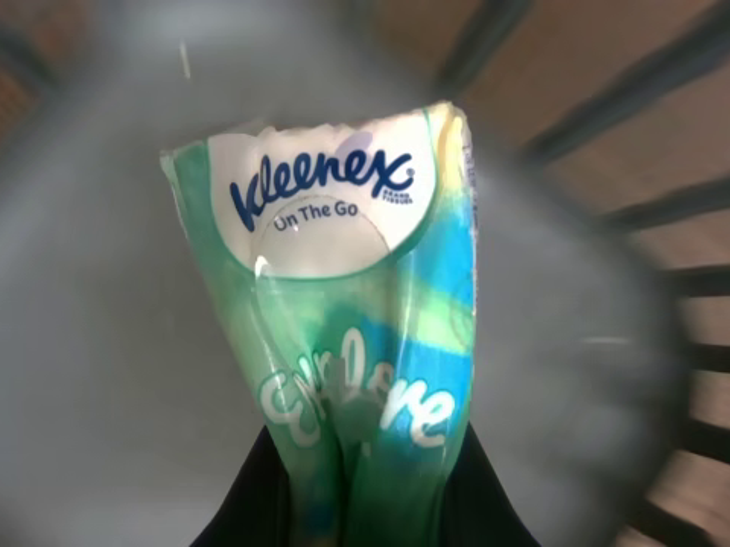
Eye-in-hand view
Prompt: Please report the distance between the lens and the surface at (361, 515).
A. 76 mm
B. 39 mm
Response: A

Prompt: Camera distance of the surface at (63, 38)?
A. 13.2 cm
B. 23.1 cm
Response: A

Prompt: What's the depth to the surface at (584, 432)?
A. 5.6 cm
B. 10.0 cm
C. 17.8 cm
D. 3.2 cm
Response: C

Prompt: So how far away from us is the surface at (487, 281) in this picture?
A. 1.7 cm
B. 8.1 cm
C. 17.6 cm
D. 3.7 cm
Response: C

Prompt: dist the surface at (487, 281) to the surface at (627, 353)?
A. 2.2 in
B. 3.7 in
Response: A

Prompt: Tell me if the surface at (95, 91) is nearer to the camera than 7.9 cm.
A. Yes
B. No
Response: B

